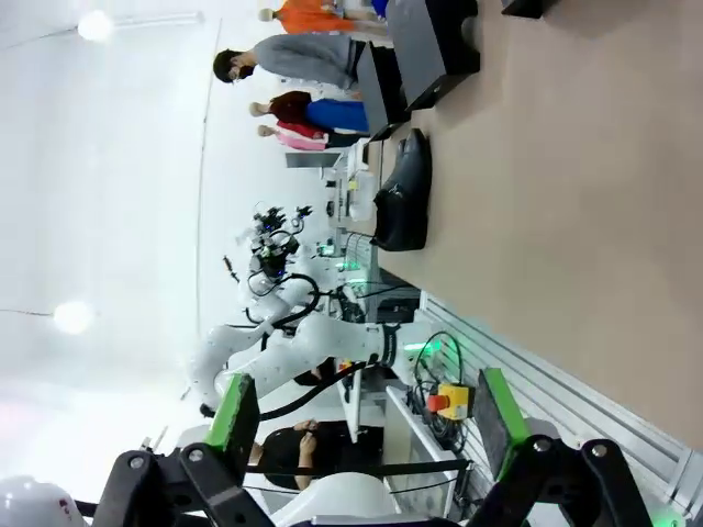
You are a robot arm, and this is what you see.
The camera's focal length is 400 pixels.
Q: Ranking the shoes at pixel column 405, row 198 and the point at column 213, row 180 by distance from the camera, which comes out farther? Tell me briefly.
A: It would be the point at column 213, row 180.
Q: The point at column 146, row 291 is how far from the camera? Roughly is fine. Tell me briefly.
A: The depth is 4.8 metres.
Q: How much more distant than the point at column 93, row 438 is the point at column 93, row 301? Roughly is fine. Tell me briefly.
A: Approximately 1.5 metres.
